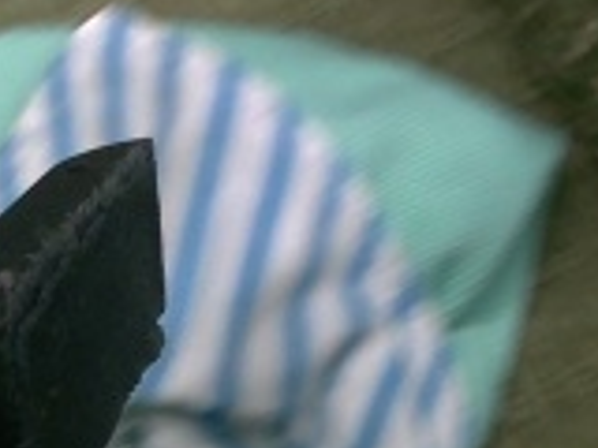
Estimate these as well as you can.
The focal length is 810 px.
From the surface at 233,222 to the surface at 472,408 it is 73 millimetres.
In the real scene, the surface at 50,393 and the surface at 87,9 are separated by 182 millimetres, point to point.
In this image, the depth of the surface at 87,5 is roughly 237 millimetres.
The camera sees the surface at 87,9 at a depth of 236 millimetres.
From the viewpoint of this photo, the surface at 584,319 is 208 millimetres away.
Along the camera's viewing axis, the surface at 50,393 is 76 millimetres out.
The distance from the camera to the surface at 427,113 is 180 millimetres.
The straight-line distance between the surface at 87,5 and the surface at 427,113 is 113 millimetres.
